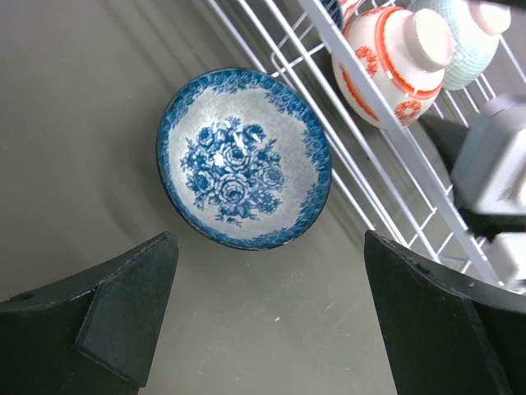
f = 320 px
Prompt: Can you see if the blue flowered bowl at pixel (243, 156) is left of the fingertips? Answer yes or no.
Response: Yes

Prompt: Compute the distance along the gripper's forward axis from the finger tips to the blue flowered bowl at pixel (243, 156). Answer in a sentence.
Response: The remaining forward travel before the fingers are even with the blue flowered bowl at pixel (243, 156) is 105mm.

